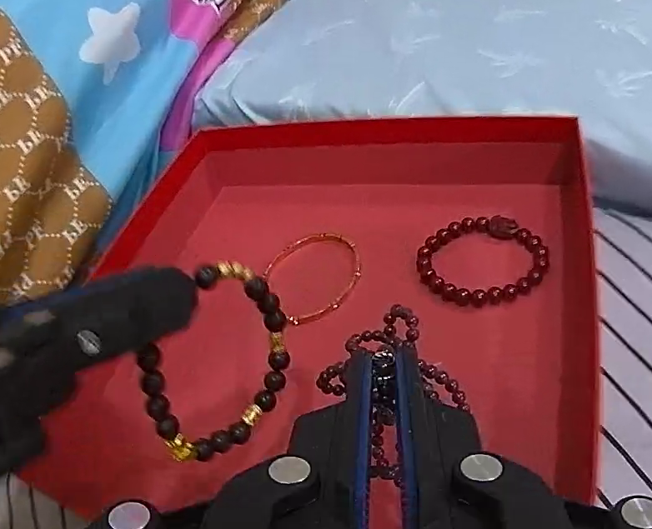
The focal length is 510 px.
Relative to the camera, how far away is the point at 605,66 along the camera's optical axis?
0.29 meters

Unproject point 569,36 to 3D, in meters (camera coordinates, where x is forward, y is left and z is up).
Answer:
(0.331, -0.180, 0.172)

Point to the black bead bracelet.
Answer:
(214, 364)

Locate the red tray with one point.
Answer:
(582, 348)

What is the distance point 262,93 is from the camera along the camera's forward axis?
374 mm

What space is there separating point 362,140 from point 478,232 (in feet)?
0.28

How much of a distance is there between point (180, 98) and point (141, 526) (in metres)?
0.39

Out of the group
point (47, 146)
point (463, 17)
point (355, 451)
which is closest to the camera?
point (355, 451)

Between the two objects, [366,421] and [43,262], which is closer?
[366,421]

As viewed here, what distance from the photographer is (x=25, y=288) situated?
12.07 inches

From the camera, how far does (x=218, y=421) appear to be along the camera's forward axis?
23.4 centimetres

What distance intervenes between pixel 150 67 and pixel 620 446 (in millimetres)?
405

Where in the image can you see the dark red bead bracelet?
(483, 260)

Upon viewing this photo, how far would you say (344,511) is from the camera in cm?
7.5

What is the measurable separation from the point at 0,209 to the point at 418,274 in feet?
0.85

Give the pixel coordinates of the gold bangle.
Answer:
(316,278)

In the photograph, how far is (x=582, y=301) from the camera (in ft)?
0.65

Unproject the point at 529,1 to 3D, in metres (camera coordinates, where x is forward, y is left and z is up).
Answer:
(0.387, -0.174, 0.232)

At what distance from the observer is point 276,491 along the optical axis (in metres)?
0.08

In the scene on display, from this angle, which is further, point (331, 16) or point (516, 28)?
point (331, 16)

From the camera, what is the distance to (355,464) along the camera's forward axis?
0.274 feet
